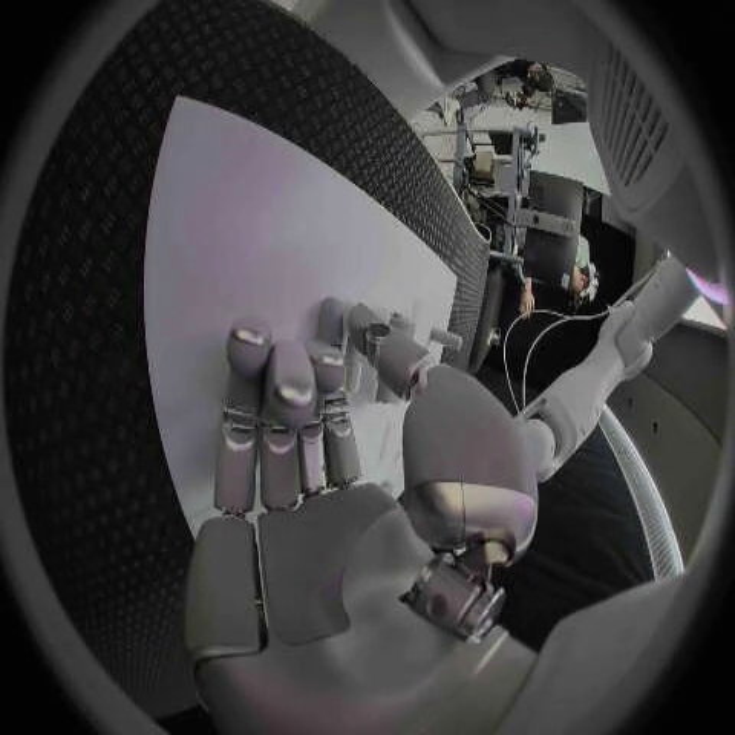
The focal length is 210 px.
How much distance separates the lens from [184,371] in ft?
0.252

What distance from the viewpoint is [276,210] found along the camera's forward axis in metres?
0.092

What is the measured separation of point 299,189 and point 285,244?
2.7 cm

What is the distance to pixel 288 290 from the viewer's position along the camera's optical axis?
0.112m

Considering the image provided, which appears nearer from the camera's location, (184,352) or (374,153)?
(184,352)

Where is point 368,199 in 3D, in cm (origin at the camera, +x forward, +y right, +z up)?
(13.8, 0.3, 10.1)

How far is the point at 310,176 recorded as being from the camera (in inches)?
3.90

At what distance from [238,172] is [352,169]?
0.264 ft

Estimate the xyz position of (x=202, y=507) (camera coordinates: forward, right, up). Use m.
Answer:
(0.095, -0.103, -0.073)

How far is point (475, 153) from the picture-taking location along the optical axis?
901mm

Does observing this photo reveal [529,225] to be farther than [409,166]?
Yes

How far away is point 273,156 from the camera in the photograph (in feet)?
0.261

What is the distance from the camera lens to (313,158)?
0.315 ft

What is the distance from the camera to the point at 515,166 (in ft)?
2.491

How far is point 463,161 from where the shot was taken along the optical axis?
34.45 inches

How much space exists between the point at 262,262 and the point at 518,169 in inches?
56.31

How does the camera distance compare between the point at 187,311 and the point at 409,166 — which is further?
the point at 409,166

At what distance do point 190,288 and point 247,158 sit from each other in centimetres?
5.7

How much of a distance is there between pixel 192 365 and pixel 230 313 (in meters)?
0.028

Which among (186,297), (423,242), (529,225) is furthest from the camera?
(529,225)

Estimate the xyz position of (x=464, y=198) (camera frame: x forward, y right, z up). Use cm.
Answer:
(98.2, 59.1, 78.9)

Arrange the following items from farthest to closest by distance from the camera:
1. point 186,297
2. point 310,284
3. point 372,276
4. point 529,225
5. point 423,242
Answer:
1. point 529,225
2. point 423,242
3. point 372,276
4. point 310,284
5. point 186,297

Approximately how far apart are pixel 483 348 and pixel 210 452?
5.094ft
